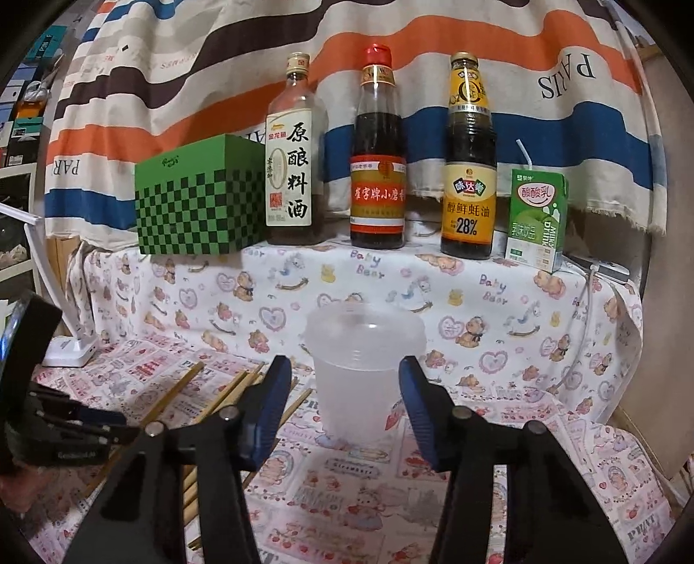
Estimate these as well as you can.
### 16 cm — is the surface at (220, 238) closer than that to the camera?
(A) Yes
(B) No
(B) No

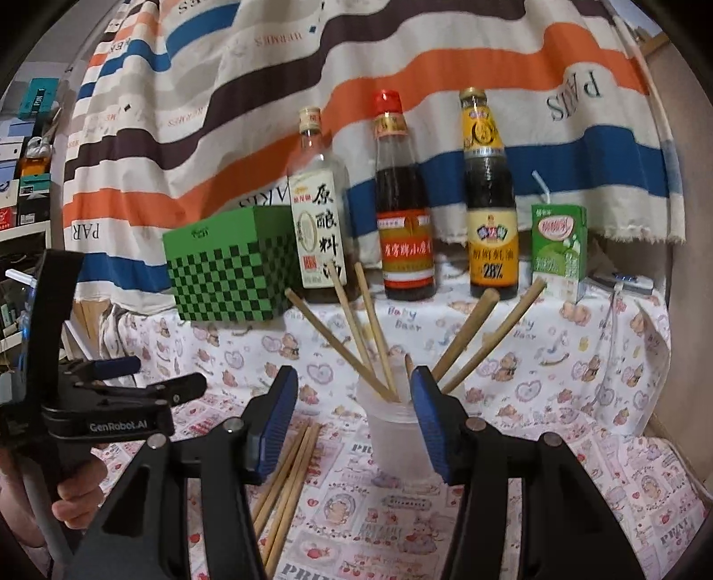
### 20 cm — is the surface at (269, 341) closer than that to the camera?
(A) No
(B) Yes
(A) No

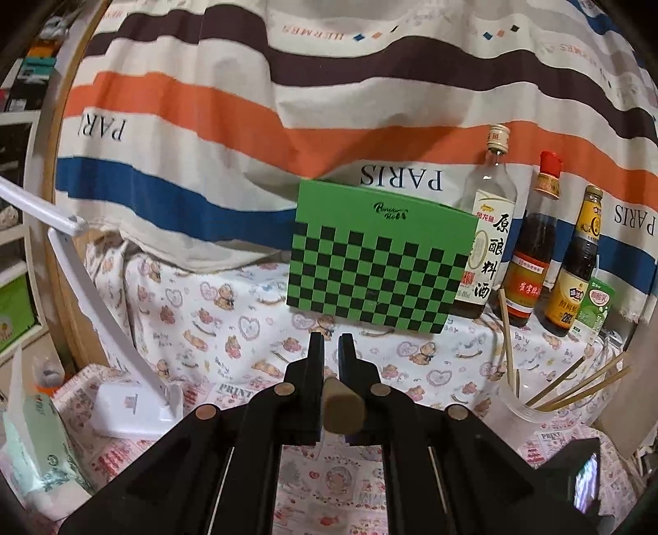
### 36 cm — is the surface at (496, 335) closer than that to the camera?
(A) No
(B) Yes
(B) Yes

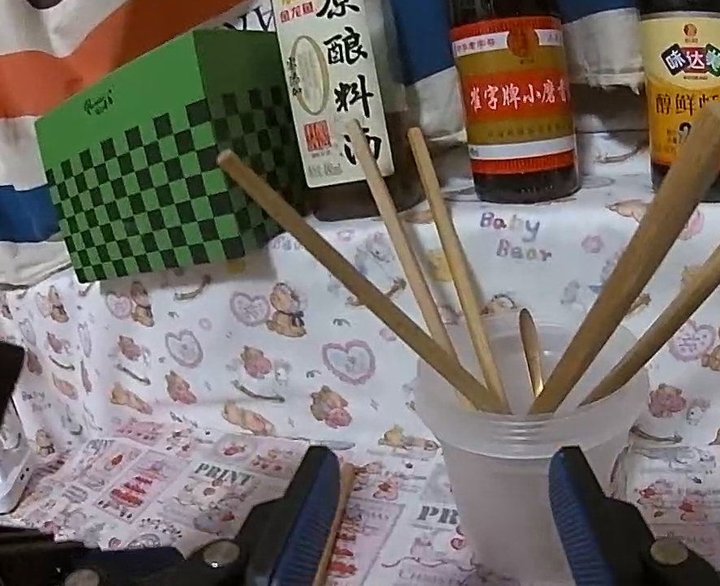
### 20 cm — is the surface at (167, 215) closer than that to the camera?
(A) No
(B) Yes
(A) No

